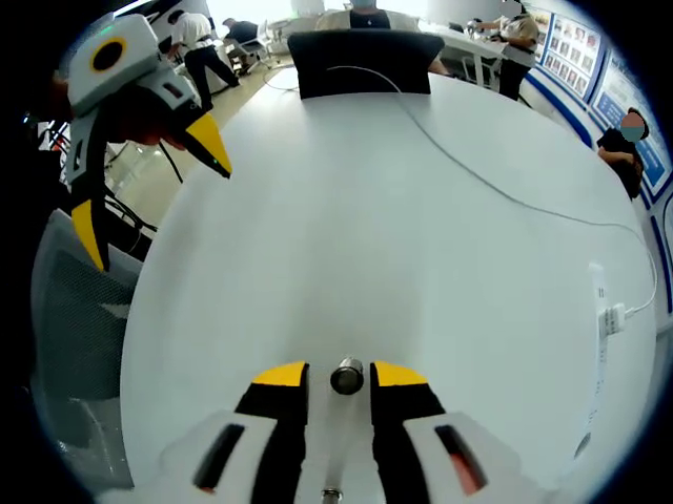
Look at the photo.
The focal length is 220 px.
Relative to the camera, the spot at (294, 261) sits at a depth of 0.178 m.
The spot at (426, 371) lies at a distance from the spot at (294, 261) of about 0.133 m.
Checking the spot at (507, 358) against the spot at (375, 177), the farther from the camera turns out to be the spot at (375, 177).
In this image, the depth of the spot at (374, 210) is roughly 0.191 m.
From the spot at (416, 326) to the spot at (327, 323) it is 0.065 m.
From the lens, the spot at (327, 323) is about 0.156 m away.
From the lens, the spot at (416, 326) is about 0.150 m away.
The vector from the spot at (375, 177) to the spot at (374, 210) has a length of 0.041 m.
